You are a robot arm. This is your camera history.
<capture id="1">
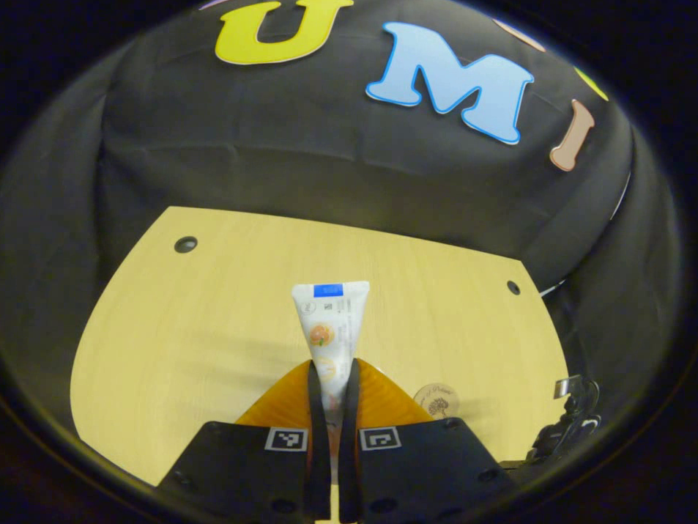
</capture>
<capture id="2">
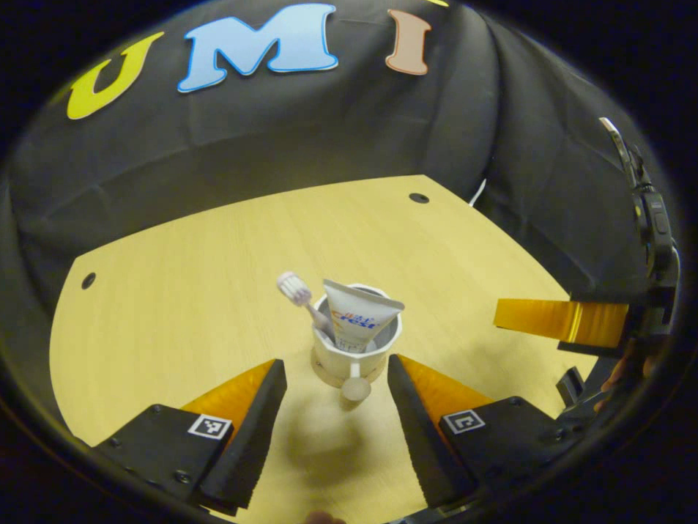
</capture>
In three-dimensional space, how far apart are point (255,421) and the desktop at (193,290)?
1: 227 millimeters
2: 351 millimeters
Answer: 2
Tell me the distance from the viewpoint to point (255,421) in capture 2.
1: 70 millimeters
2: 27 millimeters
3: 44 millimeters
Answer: 1
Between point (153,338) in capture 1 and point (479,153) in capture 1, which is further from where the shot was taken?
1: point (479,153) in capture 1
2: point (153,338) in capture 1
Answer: 1
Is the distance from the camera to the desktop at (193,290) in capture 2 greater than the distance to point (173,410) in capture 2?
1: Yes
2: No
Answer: 1
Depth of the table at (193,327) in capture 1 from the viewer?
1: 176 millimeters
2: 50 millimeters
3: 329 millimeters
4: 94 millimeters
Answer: 3
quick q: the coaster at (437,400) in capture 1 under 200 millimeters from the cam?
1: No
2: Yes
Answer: 1
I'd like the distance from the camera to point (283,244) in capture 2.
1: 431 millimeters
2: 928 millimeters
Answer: 1
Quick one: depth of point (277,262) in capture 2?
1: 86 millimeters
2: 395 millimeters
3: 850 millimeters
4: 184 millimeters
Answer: 2
